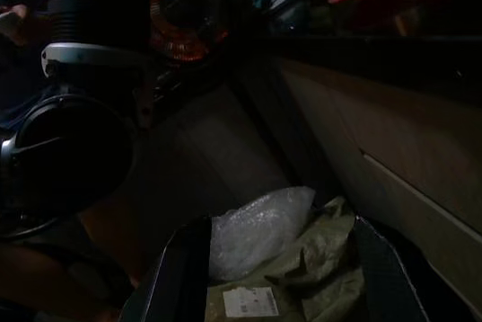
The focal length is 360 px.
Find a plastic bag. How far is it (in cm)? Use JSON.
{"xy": [249, 235], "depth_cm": 94.9}
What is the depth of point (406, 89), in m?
0.313
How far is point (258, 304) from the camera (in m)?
0.771
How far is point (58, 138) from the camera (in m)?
0.203
